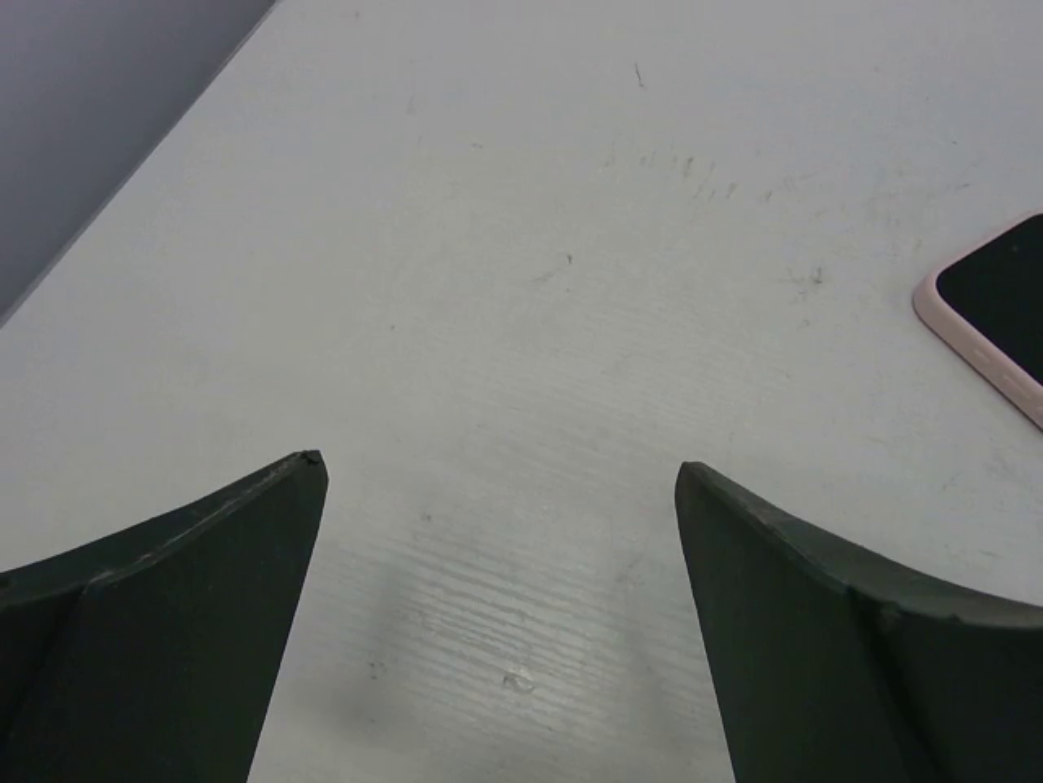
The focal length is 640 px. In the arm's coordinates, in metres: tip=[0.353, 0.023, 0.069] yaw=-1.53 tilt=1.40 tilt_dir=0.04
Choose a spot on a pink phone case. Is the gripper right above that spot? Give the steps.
Pink phone case: at (1019, 387)
Going straight down, the gripper lands at: (503, 546)
Gap right in the picture ≈ 0.176 m
Gap up in the picture ≈ 0.054 m
Picture right, in the arm's axes = (cos(yaw), sin(yaw)) = (cos(-1.53), sin(-1.53)) = (0.041, -0.999)
Picture up, in the arm's axes = (-sin(yaw), cos(yaw)) = (0.999, 0.041)
Move = gap right · picture right + gap up · picture up = 0.176 · (0.041, -0.999) + 0.054 · (0.999, 0.041) = (0.061, -0.174) m
New position = tip + move = (0.353, 0.023) + (0.061, -0.174) = (0.414, -0.151) m
Distance to move = √(0.061² + (-0.174)²) = 0.184 m
Lined up (within 0.02 m)? 0.184 ≥ 0.02, so no
